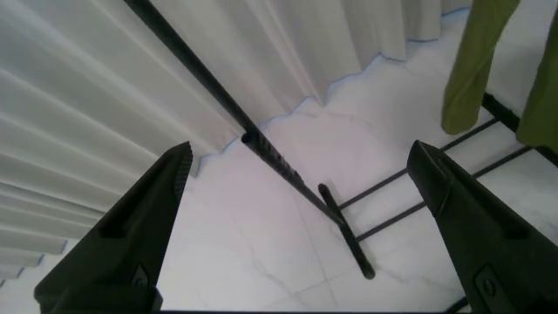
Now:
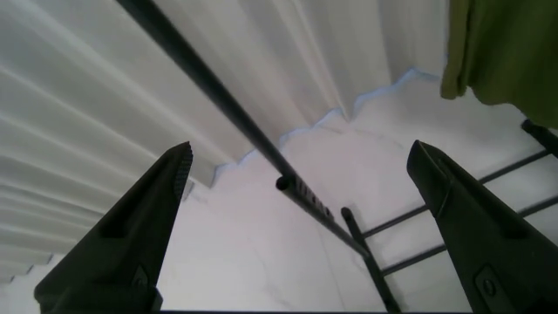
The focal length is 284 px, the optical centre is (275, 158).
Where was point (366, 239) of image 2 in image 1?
[342, 211]
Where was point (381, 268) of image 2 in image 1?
[356, 235]
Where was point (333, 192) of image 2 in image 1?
[311, 170]
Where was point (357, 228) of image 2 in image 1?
[334, 202]
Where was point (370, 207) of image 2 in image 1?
[344, 181]
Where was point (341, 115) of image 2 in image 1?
[315, 101]
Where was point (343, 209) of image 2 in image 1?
[319, 185]
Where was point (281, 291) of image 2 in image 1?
[266, 265]
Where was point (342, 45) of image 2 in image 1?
[310, 35]
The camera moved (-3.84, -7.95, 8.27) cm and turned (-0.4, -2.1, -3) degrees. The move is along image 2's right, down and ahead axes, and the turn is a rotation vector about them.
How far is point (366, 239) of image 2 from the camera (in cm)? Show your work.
In image 1: (342, 211)
Lens distortion: small
Without the rotation = (342, 211) rotated by (0.4, 2.1, 3) degrees = (350, 213)
Shift in y = 213 - 239 = -26 px
Pixels from centre = 213 - 158 = 55 px
Depth = (focal length * move down - pixels from centre * move ahead) / shift = (284 * (-7.95) - 55 * 8.27) / (-26) = (-2257.8 - 454.85) / (-26) = -2712.65 / (-26) = 104.3 cm
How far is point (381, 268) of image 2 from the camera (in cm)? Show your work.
In image 1: (356, 235)
Lens distortion: small
Without the rotation = (356, 235) rotated by (0.4, 2.1, 3) degrees = (363, 238)
Shift in y = 238 - 268 = -30 px
Pixels from centre = 238 - 158 = 80 px
Depth = (focal length * move down - pixels from centre * move ahead) / shift = (284 * (-7.95) - 80 * 8.27) / (-30) = (-2257.8 - 661.6) / (-30) = -2919.4 / (-30) = 97.3 cm
